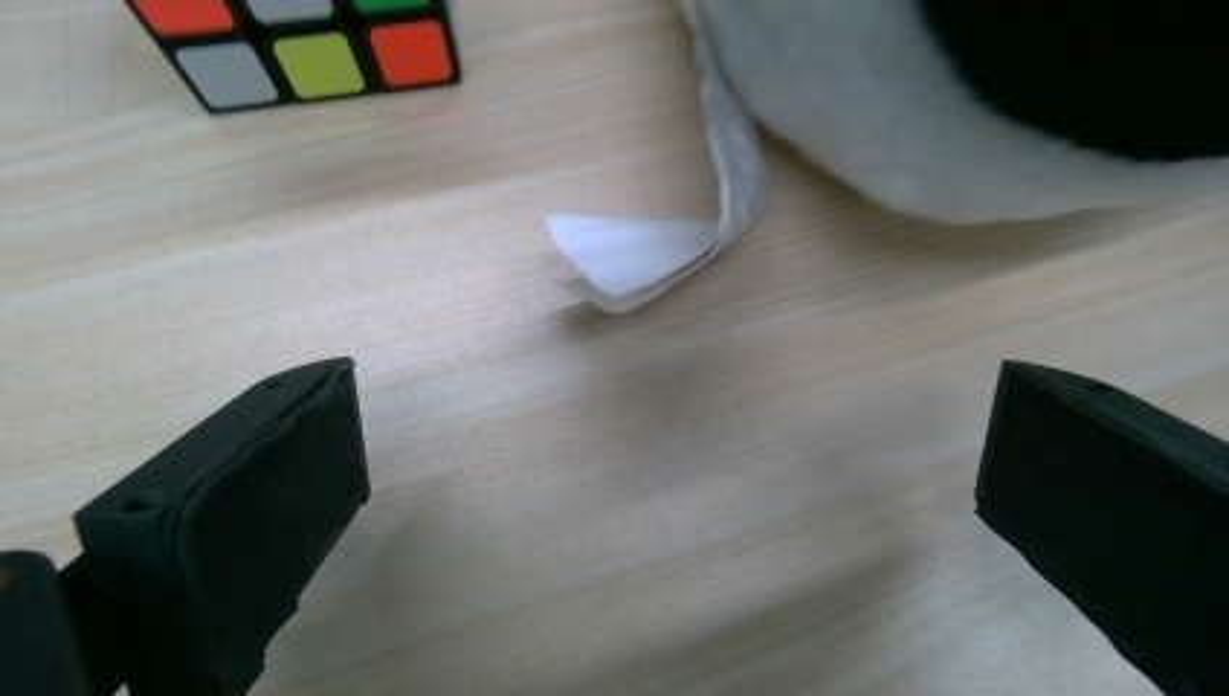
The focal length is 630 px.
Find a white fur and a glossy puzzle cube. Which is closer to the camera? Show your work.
White fur: at (833, 65), depth ≈ 9.2 cm
Glossy puzzle cube: at (259, 50), depth ≈ 12.4 cm
Comparison: 9.2 < 12.4
Closer: white fur
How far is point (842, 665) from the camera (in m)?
0.10
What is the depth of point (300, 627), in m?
0.10
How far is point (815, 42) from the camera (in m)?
0.09
